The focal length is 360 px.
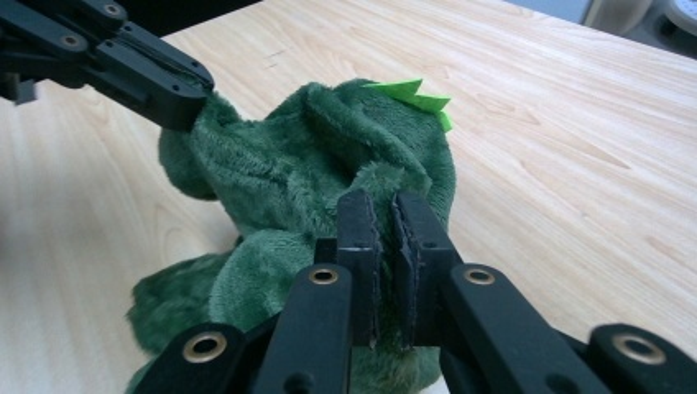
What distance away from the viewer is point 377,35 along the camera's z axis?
1.378 ft

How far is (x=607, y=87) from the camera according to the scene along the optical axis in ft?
1.061

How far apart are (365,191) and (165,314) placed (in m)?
0.137

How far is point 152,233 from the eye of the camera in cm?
25.2

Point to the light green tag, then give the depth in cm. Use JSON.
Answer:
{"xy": [415, 97], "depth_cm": 15.4}

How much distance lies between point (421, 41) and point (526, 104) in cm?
14.8

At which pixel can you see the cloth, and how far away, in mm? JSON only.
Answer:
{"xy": [313, 156], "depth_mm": 145}

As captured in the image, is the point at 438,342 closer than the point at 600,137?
Yes

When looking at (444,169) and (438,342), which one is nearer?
(438,342)

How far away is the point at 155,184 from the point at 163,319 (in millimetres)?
142

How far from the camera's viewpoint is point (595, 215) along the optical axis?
23.5 centimetres

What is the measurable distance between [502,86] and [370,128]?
0.272m

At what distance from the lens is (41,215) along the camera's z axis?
10.71 inches

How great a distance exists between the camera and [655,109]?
0.300 metres

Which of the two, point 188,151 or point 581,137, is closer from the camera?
point 188,151

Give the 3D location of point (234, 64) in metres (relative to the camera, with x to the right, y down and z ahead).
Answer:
(-0.127, -0.148, 0.399)

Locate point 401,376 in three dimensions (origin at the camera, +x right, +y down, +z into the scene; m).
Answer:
(0.014, 0.046, 0.091)

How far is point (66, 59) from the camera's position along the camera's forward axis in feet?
0.425

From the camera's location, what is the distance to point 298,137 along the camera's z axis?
0.150 meters
